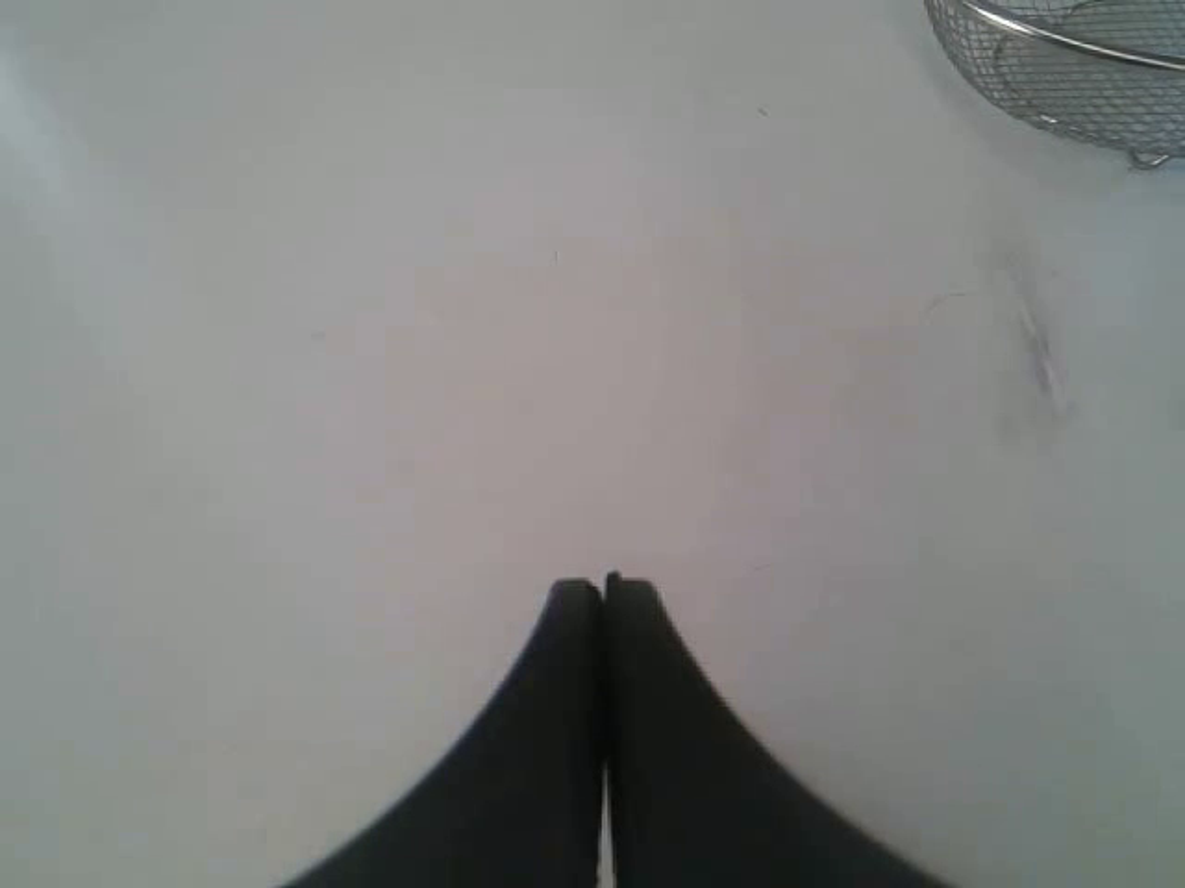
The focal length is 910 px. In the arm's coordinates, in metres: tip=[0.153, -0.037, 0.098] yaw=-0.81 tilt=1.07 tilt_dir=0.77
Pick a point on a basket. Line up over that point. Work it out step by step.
Basket: pixel (1074, 74)
Going straight down, the gripper lands at: (604, 869)
Offset right in the image ≈ 0.164 m
Offset up in the image ≈ 0.236 m
Image right, in the arm's axes = (cos(yaw), sin(yaw)) = (cos(-0.81), sin(-0.81)) = (0.689, -0.724)
Image up, in the arm's axes = (-sin(yaw), cos(yaw)) = (0.724, 0.689)
Move = offset right · image right + offset up · image up = 0.164 · (0.689, -0.724) + 0.236 · (0.724, 0.689) = (0.284, 0.044) m
Goal = tip + move = (0.153, -0.037) + (0.284, 0.044) = (0.437, 0.007) m
Length of the move = √(0.284² + 0.044²) = 0.287 m
Lined up to begin with (within 0.02 m)? 0.287 ≥ 0.02, so no
